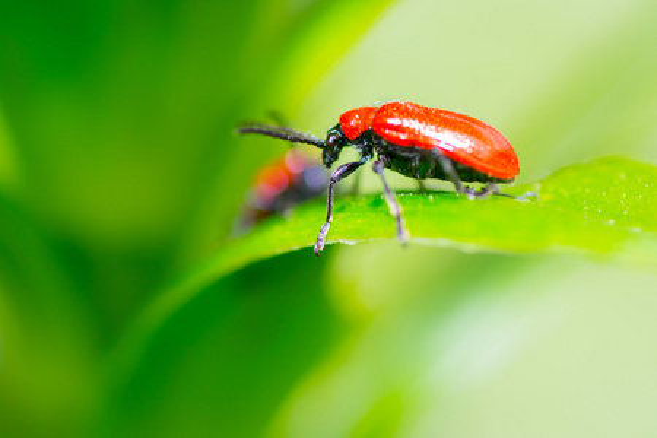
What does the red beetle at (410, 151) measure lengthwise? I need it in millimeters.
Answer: Estimated 10 mm.
